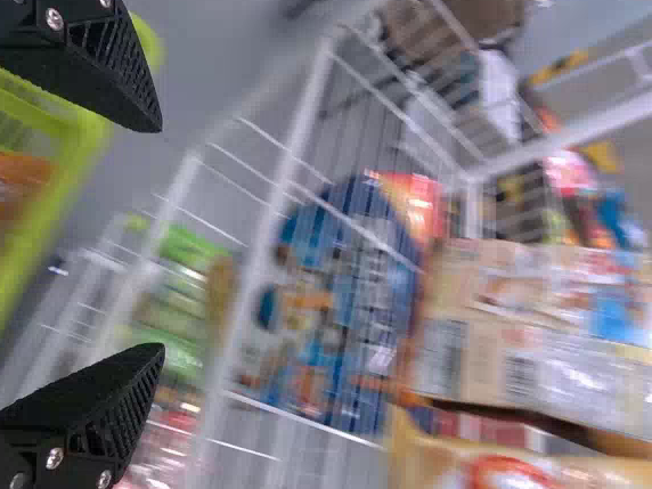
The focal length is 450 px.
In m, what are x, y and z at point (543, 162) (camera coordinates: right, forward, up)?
(0.612, 1.240, 0.232)

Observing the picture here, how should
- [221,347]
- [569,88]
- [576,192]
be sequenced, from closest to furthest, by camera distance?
[221,347], [576,192], [569,88]

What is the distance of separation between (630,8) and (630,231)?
3.578 feet

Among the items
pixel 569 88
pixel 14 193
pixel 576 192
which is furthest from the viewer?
pixel 569 88

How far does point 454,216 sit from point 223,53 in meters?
1.43

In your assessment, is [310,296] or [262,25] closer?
[310,296]

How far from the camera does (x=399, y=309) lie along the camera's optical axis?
1.428 feet

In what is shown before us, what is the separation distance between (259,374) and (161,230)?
221 millimetres

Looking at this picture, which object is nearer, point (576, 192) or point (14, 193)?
point (14, 193)

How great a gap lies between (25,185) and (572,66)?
2218 mm

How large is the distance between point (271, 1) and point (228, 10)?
0.26 meters

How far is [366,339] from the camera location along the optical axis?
1.435ft

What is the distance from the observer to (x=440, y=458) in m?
0.29

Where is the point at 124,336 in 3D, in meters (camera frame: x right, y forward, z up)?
(-0.334, 0.755, -0.154)

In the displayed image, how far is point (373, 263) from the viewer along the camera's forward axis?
0.46 meters

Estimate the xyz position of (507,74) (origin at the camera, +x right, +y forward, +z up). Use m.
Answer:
(0.892, 2.153, 0.836)

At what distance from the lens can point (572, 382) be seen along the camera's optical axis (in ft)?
0.99

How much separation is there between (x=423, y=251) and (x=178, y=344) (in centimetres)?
48.6

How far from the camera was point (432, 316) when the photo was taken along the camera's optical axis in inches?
14.21

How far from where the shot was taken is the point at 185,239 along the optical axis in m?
0.82

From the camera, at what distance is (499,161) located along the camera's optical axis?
52.6cm

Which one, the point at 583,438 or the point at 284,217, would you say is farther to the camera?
the point at 284,217

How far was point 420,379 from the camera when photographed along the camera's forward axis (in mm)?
348
